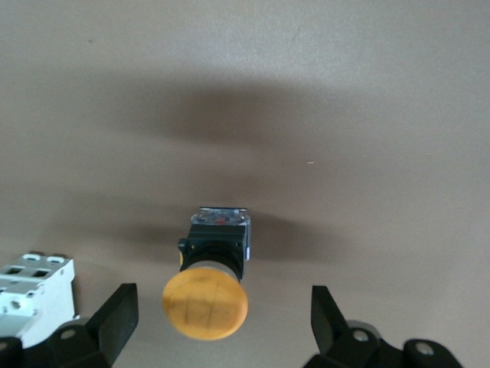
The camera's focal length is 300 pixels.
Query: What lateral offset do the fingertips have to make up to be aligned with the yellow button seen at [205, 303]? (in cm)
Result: 0.8 centimeters to the left
